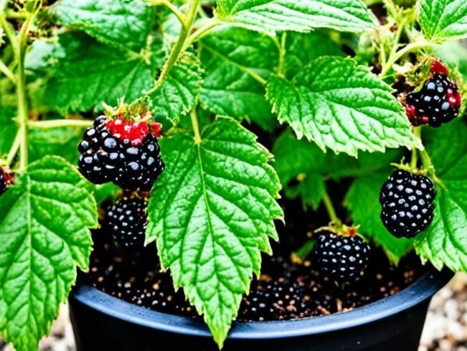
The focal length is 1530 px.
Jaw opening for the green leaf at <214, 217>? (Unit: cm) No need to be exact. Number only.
4
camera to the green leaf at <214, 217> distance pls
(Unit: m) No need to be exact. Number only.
0.45
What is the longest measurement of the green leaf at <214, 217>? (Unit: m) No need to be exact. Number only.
0.07
